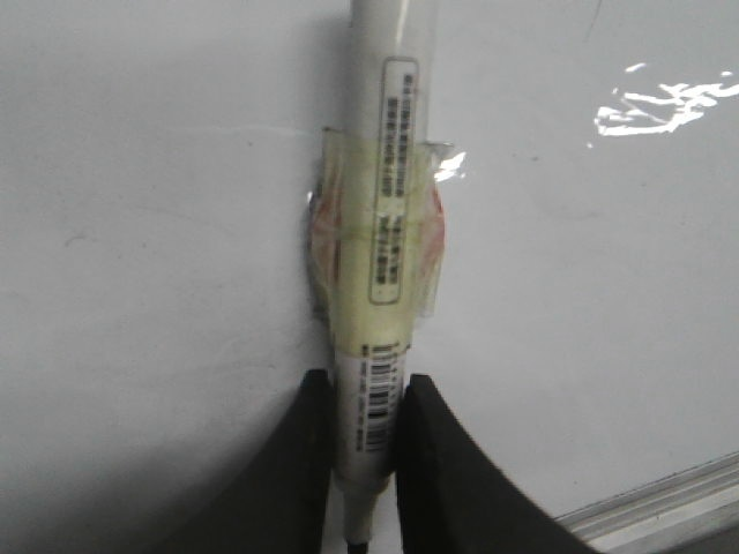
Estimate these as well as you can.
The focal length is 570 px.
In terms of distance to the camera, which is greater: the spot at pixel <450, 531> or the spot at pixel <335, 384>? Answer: spot at pixel <335, 384>
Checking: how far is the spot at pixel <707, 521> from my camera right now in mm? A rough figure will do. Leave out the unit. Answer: 159
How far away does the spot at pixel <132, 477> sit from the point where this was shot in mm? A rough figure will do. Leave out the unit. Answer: 126
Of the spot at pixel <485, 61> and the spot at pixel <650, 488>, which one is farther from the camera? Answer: spot at pixel <650, 488>
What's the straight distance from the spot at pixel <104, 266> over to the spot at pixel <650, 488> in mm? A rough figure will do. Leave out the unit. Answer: 152
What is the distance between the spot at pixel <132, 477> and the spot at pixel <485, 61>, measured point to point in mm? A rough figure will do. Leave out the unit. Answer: 121
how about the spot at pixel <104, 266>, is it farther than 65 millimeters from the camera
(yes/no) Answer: yes
